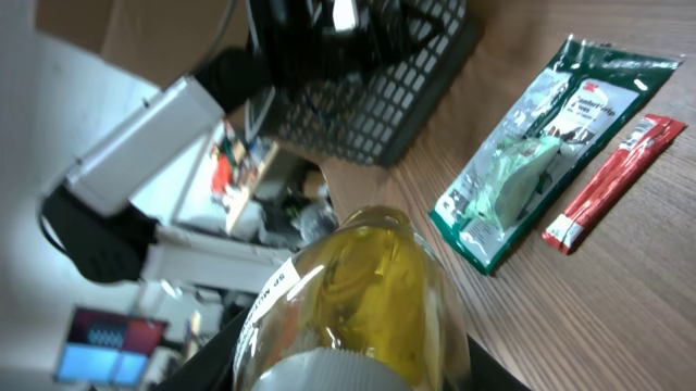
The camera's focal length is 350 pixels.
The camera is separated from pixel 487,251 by 43.3cm.
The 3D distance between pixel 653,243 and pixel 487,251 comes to 16.2cm.
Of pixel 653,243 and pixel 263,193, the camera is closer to pixel 653,243.
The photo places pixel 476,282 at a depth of 44.1cm.
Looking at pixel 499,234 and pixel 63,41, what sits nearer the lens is pixel 499,234.
